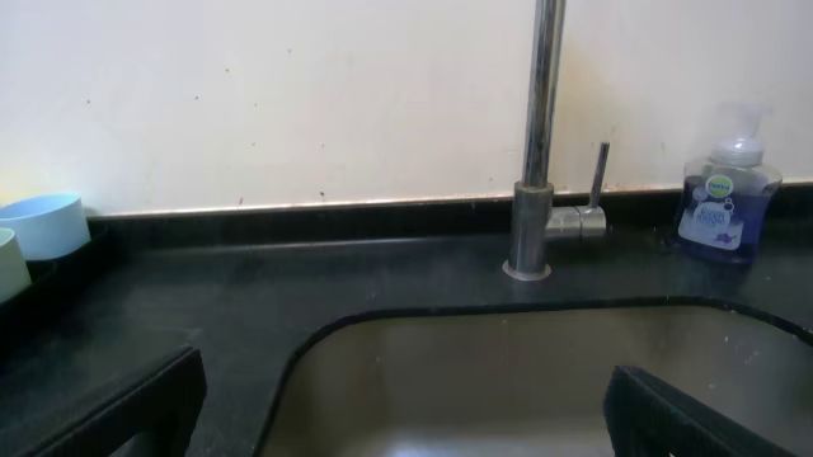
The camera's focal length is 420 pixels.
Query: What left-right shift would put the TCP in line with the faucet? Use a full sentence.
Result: Measured left/right from the fingertips, the faucet sits 122 mm right.
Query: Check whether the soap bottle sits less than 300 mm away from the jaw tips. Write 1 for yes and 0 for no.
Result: 0
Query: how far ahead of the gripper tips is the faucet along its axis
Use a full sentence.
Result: The approach-axis offset between the TCP and the faucet is 283 mm.
